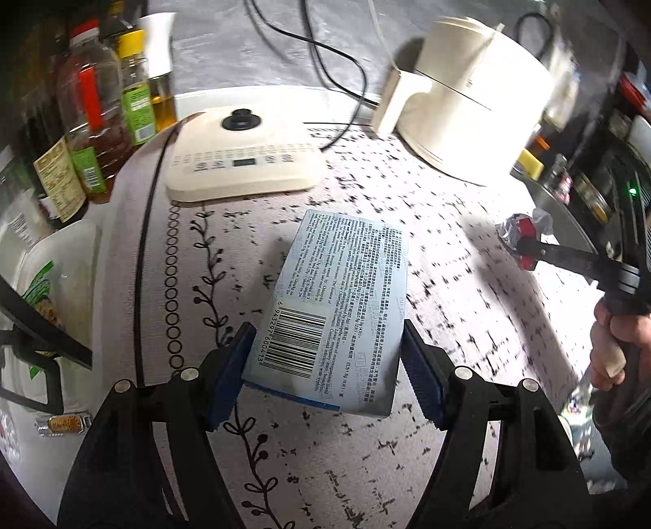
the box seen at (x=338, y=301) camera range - 11.1 cm
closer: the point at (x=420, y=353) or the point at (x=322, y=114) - The point at (x=420, y=353)
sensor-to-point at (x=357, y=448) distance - 12.3 cm
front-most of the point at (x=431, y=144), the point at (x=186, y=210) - The point at (x=186, y=210)
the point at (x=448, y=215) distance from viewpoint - 28.1 cm
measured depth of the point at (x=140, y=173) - 21.0 cm
